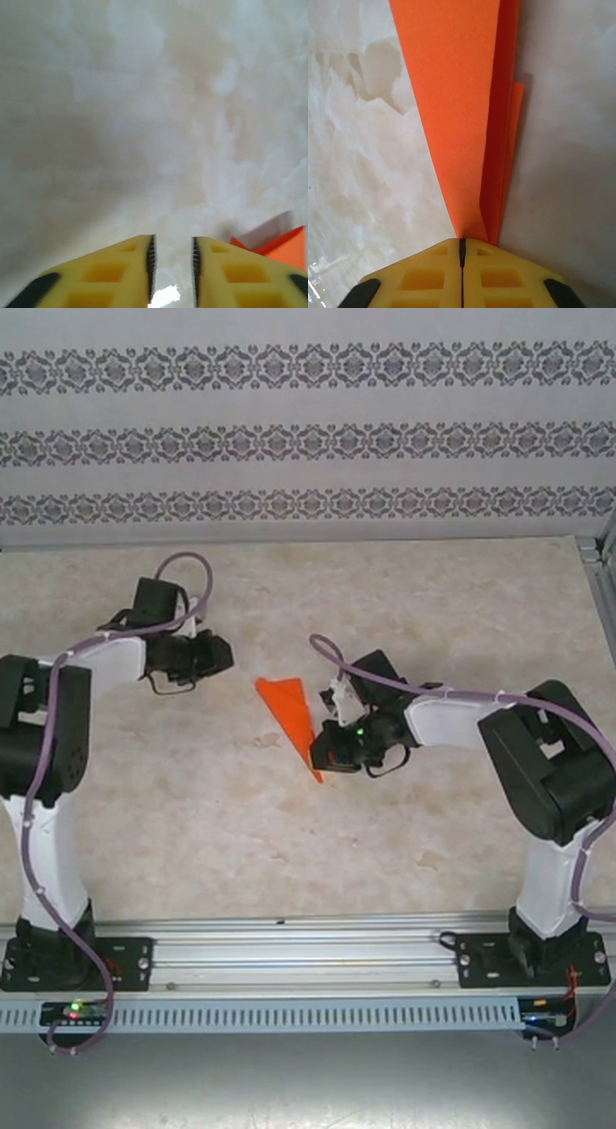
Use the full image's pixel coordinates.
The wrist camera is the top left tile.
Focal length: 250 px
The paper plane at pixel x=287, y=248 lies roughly 103 millimeters from the fingertips.
